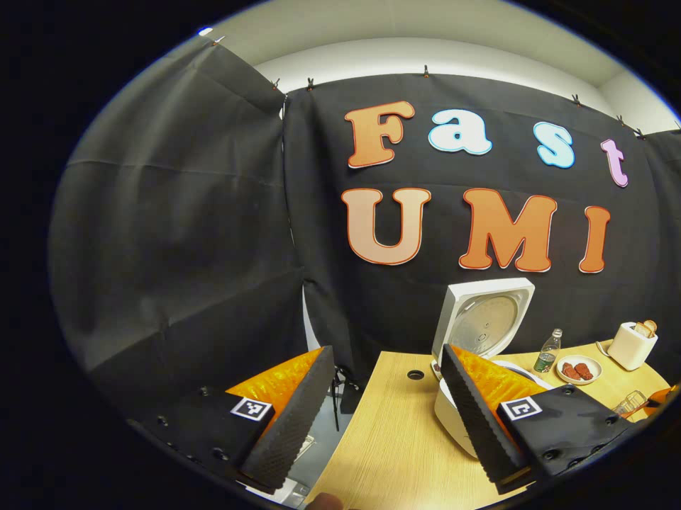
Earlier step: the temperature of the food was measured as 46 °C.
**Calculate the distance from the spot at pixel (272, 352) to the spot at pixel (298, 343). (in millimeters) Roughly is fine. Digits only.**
185

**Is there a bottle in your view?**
Yes, a bottle is standing on the table.

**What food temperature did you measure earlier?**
The food was measured at 46 °C.

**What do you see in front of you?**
A light wooden table holds a white rice cooker with its lid open, a bottle, a plate of food and a white appliance, in front of a black curtain with letters reading "Fast UMI", with your two gripper fingers in the foreground.

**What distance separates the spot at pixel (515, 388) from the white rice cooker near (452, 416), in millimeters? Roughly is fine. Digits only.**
419

